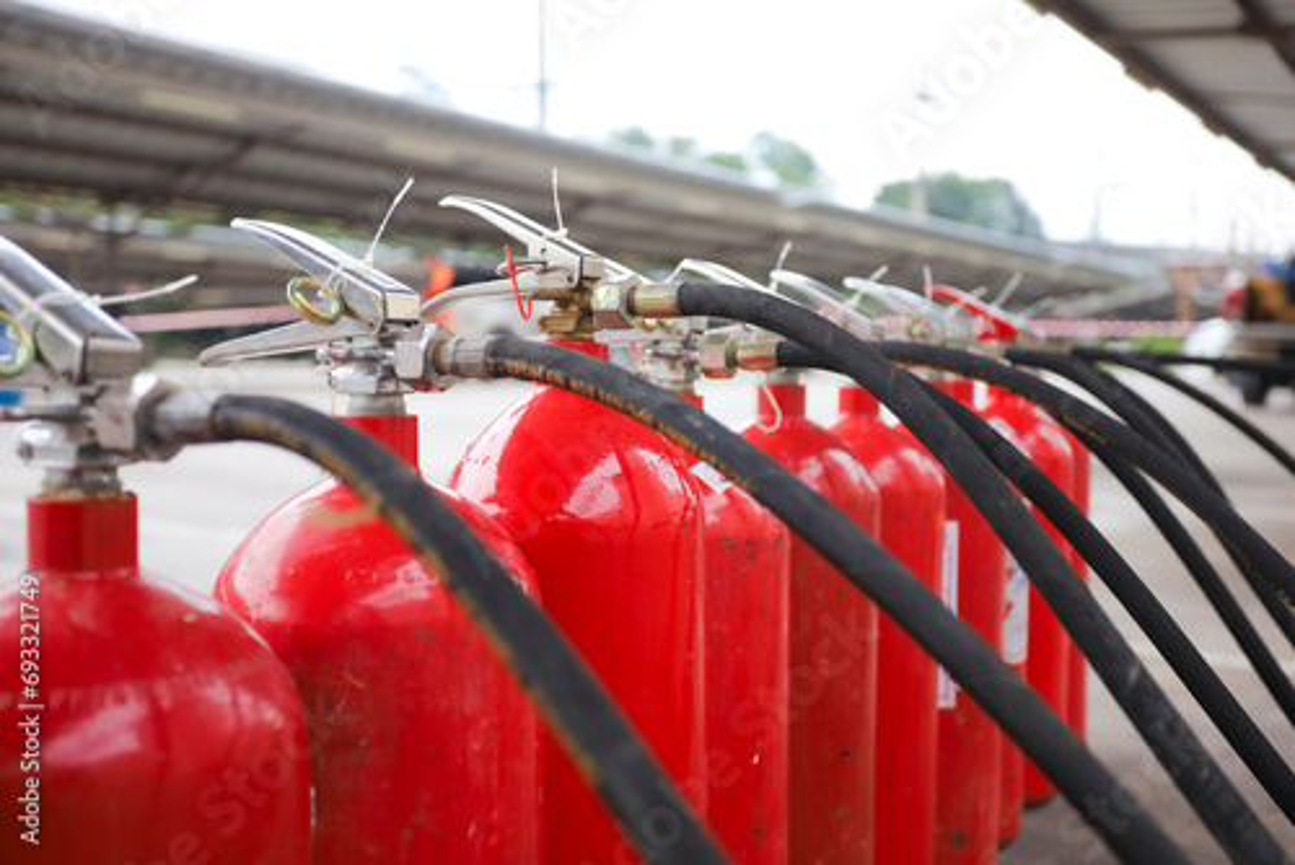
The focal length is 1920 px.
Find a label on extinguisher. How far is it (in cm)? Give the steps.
Pixel: (951, 602)
Endpoints: (946, 708), (951, 521)
Apparent size = √((951 - 946)² + (708 - 521)²) = 187 px
Physical size ≈ 16.7 cm
Depth = focal length · physical size / apparent size = 1920 · 16.7 / 187 = 171.5 cm
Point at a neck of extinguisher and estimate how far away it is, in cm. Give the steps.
Pixel: (81, 532)
Endpoints: (27, 532), (138, 532)
Apparent size = 138 - 27 = 111 px
Physical size ≈ 5.9 cm
Depth = focal length · physical size / apparent size = 1920 · 5.9 / 111 = 102.1 cm
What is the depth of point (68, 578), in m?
1.017
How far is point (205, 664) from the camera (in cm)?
100.9
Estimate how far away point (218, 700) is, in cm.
100.5
